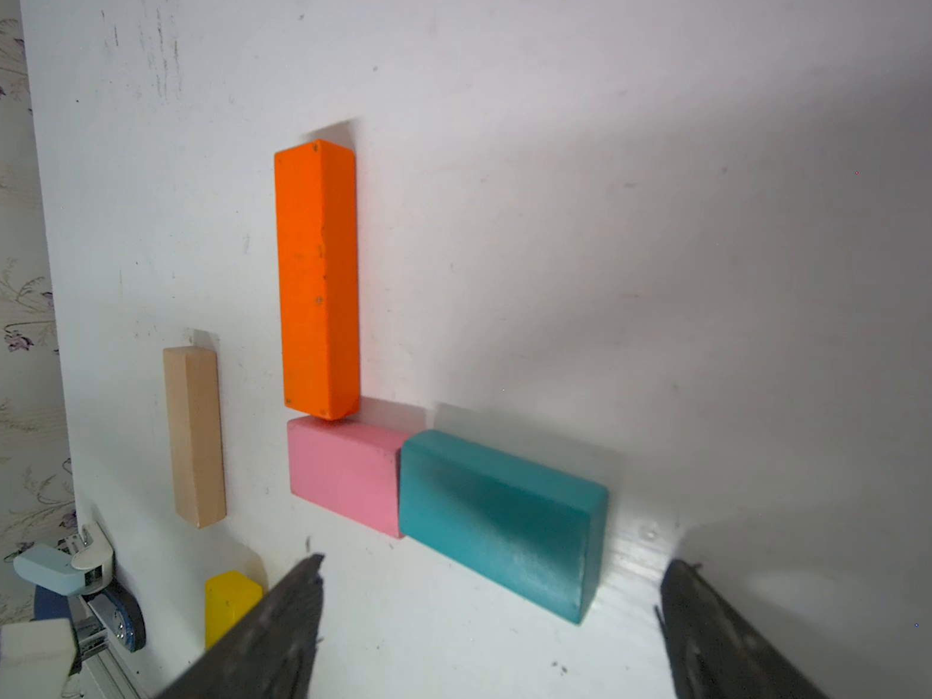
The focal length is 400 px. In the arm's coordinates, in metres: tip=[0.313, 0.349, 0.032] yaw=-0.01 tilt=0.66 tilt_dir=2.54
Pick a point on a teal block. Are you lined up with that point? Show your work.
Teal block: pixel (500, 521)
Where the gripper would land if lowered vertically: (520, 564)
Offset right in the picture ≈ -0.006 m
Offset up in the picture ≈ 0.009 m
Picture right, in the arm's axes = (cos(yaw), sin(yaw)) = (cos(-0.01), sin(-0.01)) = (1.000, -0.010)
Picture up, in the arm's axes = (-sin(yaw), cos(yaw)) = (0.010, 1.000)
Move = offset right × picture right + offset up × picture up = -0.006 × (1.000, -0.010) + 0.009 × (0.010, 1.000) = (-0.006, 0.009) m
Target = tip + move = (0.313, 0.349) + (-0.006, 0.009) = (0.307, 0.358) m
Distance to move = √((-0.006)² + 0.009²) = 0.011 m
Lined up (within 0.02 m)? 0.011 < 0.02, so yes
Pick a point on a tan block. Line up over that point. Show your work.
Tan block: pixel (193, 434)
Where the gripper would land if lowered vertically: (520, 564)
Offset right in the picture ≈ -0.182 m
Offset up in the picture ≈ -0.001 m
Picture right, in the arm's axes = (cos(yaw), sin(yaw)) = (cos(-0.01), sin(-0.01)) = (1.000, -0.010)
Picture up, in the arm's axes = (-sin(yaw), cos(yaw)) = (0.010, 1.000)
Move = offset right × picture right + offset up × picture up = -0.182 × (1.000, -0.010) + (-0.001) × (0.010, 1.000) = (-0.182, 0.001) m
Target = tip + move = (0.313, 0.349) + (-0.182, 0.001) = (0.131, 0.350) m
Distance to move = √((-0.182)² + 0.001²) = 0.182 m
Lined up to begin with (within 0.02 m)? 0.182 ≥ 0.02, so no
